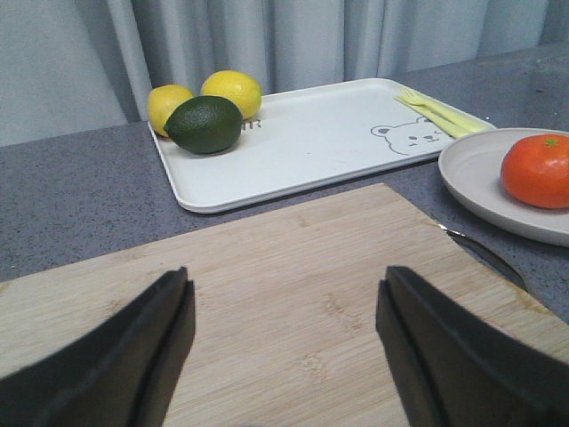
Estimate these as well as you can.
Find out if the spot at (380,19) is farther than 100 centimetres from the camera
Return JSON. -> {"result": false}
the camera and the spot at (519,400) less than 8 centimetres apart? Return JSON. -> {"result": true}
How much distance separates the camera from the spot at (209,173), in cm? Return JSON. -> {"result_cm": 47.3}
